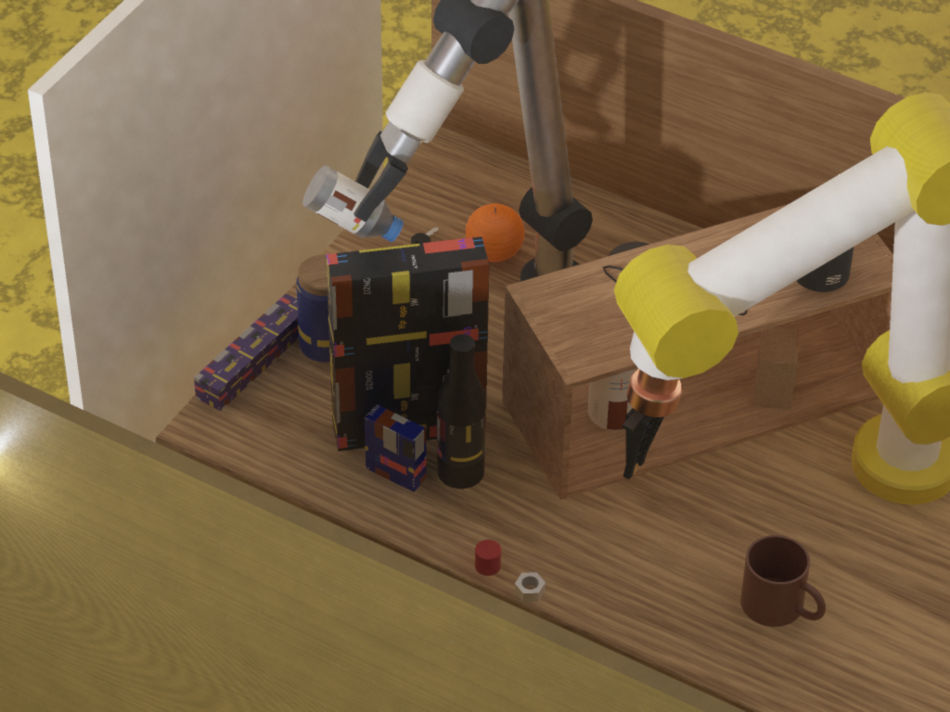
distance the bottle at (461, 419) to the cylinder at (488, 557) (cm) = 17
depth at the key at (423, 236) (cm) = 377
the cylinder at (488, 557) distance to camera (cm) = 334
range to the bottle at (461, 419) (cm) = 337
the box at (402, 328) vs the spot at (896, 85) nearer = box at (402, 328)
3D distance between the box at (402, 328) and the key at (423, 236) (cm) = 43
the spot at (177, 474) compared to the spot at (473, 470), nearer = spot at (177, 474)
